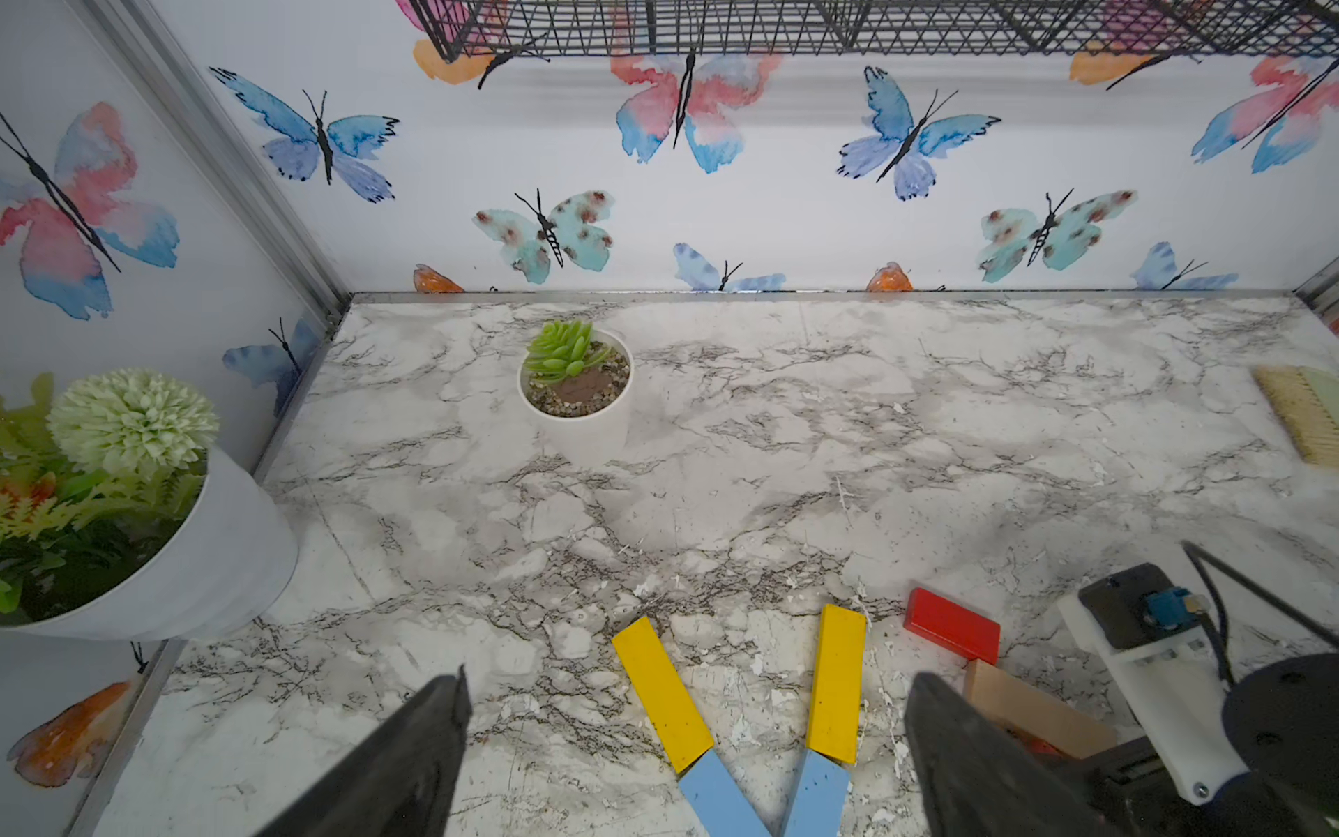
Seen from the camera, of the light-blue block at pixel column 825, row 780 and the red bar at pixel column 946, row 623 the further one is the red bar.
